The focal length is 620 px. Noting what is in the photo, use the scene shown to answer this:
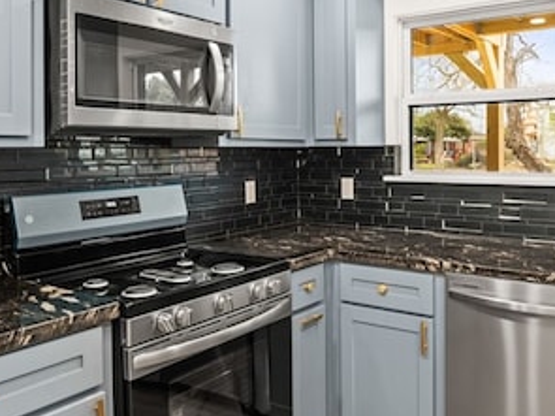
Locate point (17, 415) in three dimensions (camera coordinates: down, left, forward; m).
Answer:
(0.49, 0.63, 1.61)

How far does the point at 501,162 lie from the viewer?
2.98 m

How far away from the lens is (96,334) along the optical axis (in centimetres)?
178

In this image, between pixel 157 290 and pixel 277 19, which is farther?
pixel 277 19

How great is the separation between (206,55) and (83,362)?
1181 mm

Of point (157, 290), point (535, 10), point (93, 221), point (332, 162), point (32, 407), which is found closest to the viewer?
point (32, 407)

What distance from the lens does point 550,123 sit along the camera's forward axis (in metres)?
2.82

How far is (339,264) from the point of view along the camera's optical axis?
2.71m

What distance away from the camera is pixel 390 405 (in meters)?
2.66

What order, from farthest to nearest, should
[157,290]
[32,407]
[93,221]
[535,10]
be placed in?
[535,10], [93,221], [157,290], [32,407]

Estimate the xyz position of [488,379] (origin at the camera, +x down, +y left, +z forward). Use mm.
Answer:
(636, -794, 2385)

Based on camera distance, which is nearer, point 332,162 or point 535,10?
point 535,10

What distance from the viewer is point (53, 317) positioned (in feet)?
5.50

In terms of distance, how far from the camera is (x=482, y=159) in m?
3.04

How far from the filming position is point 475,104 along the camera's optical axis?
9.93ft

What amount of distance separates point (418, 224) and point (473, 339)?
2.82 feet

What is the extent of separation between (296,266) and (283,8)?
122 centimetres

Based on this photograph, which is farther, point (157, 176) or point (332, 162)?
point (332, 162)

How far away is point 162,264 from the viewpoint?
241 cm

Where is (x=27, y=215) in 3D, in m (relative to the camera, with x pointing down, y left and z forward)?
(0.02, 0.83, 2.13)

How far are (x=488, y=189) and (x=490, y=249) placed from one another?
1.31ft

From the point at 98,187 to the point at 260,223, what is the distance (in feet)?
3.41

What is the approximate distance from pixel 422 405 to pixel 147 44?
5.76 ft
